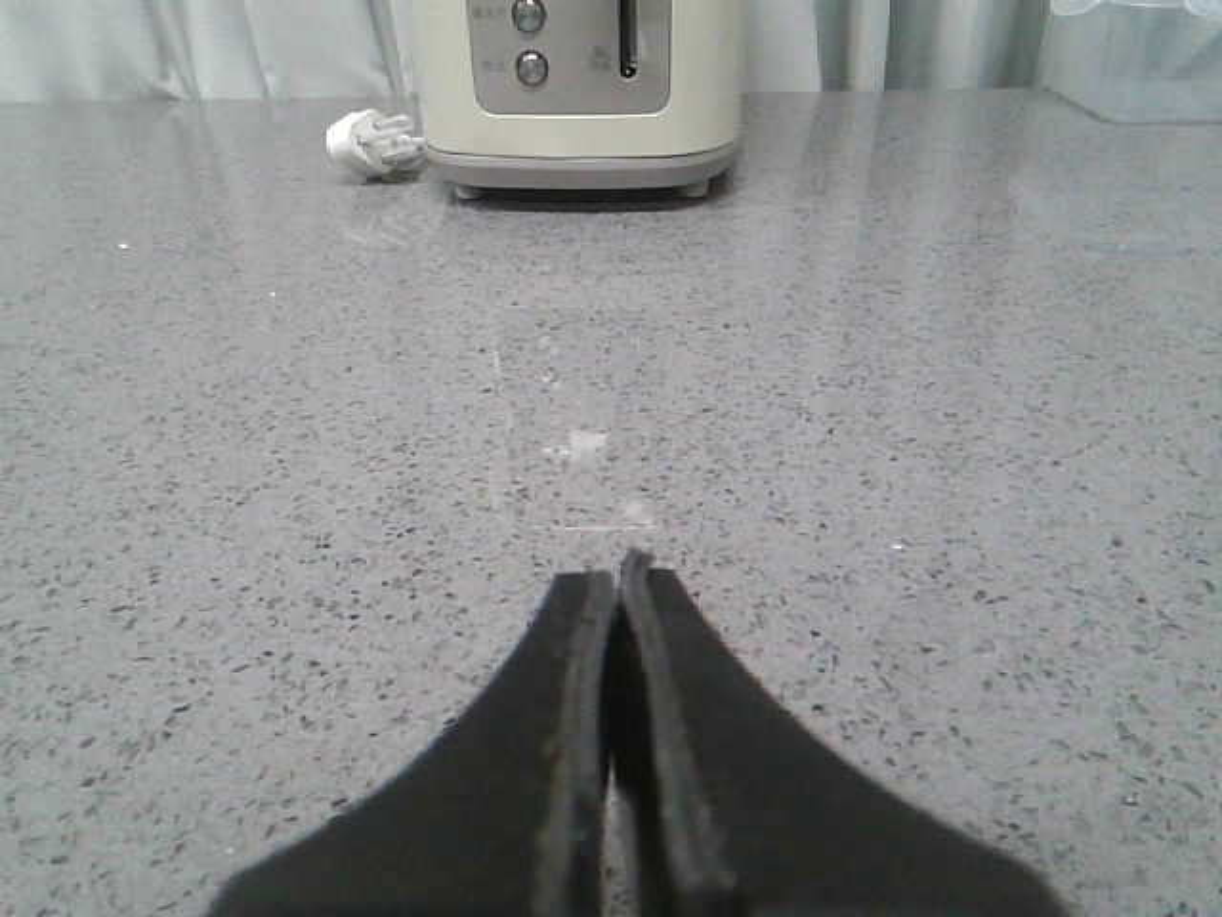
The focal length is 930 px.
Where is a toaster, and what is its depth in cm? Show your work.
Position in the image: (545, 94)
Opposite edges: (421, 98), (739, 98)
Size in pixels = 739 - 421 = 318 px
Actual size ~ 14.1 cm
Distance from the camera = focal length * actual size / size in pixels = 930 * 14.1 / 318 = 41.2 cm
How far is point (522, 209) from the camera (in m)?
0.436
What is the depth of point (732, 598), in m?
0.203
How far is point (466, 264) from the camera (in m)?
0.377
